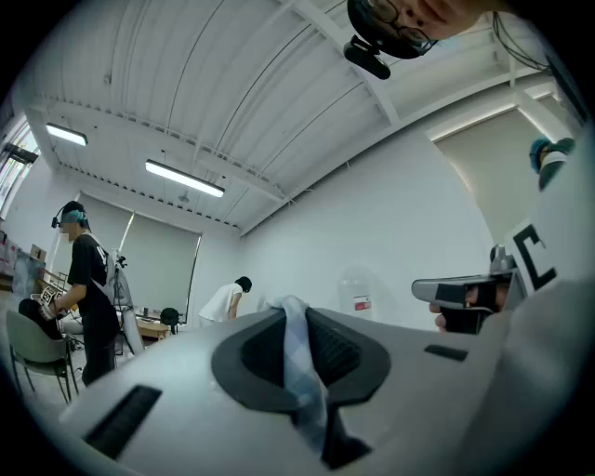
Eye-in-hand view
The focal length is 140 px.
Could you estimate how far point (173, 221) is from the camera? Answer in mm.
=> 2708
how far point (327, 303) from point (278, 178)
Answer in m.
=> 1.986
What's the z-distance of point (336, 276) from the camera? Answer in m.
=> 1.449
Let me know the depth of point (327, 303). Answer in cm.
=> 141.5
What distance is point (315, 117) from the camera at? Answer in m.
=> 1.317
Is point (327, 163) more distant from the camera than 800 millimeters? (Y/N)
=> Y.
